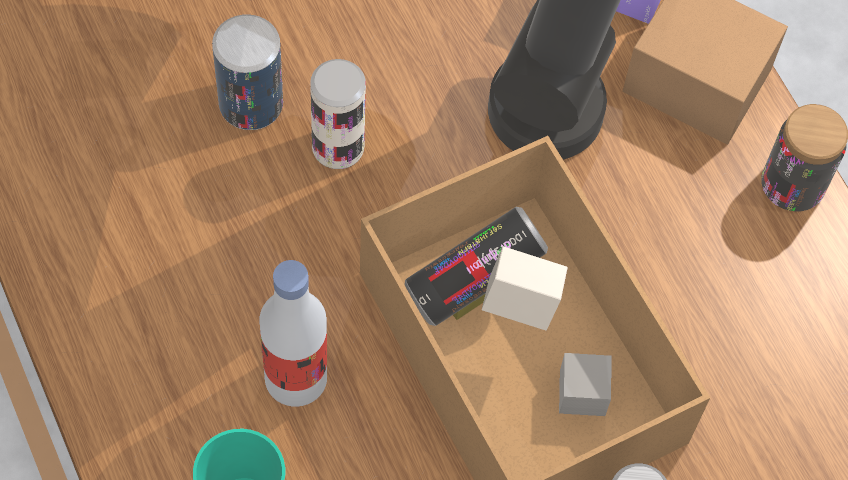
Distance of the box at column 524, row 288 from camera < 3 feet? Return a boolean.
false

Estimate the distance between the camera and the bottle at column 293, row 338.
~5.6 feet

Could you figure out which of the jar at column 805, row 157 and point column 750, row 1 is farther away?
point column 750, row 1

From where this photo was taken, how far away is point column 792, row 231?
~6.4 feet

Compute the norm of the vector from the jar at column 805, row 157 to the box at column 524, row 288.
~1.1 feet

